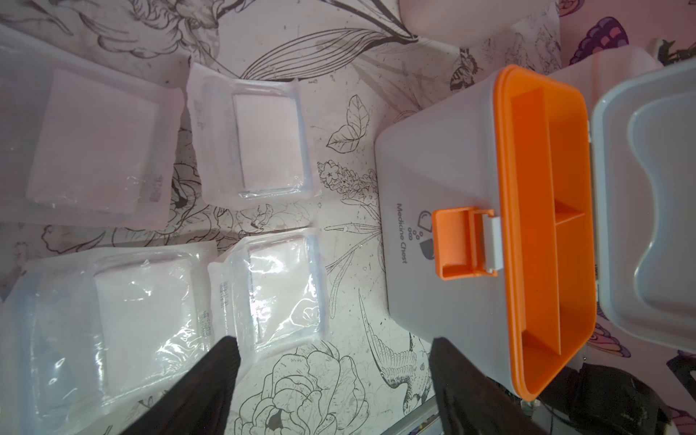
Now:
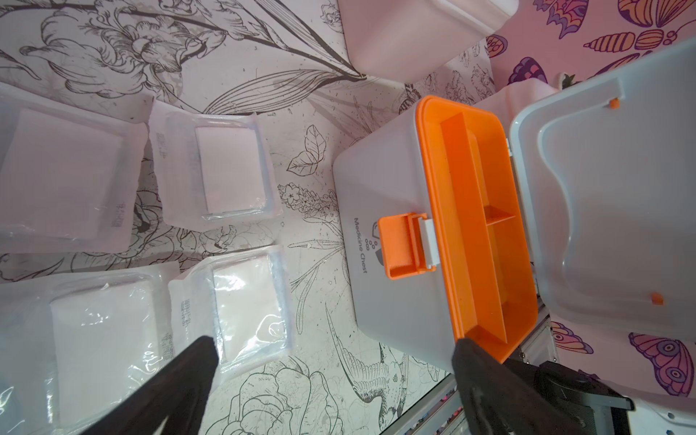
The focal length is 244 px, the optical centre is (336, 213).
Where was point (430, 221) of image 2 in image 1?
[497, 219]
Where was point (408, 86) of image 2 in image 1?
[463, 51]
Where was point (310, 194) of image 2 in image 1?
[350, 174]
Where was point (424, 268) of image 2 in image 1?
[483, 270]
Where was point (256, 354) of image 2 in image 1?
[289, 337]
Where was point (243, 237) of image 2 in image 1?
[280, 217]
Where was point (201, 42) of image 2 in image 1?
out of view
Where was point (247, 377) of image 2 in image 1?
[280, 357]
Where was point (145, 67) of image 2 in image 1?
[180, 22]
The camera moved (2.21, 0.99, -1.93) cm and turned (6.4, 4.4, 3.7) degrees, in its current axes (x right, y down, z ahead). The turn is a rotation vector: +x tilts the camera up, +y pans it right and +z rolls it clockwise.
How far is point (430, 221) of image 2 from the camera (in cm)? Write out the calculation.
In image 1: (497, 219)
Lens distortion: small
Without the rotation = (497, 219) rotated by (-6.4, -4.4, -3.7) degrees = (473, 236)
Shift in x = 473 − 430 = 43 px
Pixels from centre = 473 − 336 = 137 px
Depth = (focal length × move right − pixels from centre × move ahead) / shift = (244 × 2.21 − 137 × (-1.93)) / 43 = (539.24 − (-264.41)) / 43 = 803.65 / 43 = 18.7 cm
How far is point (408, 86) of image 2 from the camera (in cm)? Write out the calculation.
In image 1: (463, 51)
Lens distortion: small, but non-square pixels can throw off triangulation
Depth by eye ≈ 40.9 cm
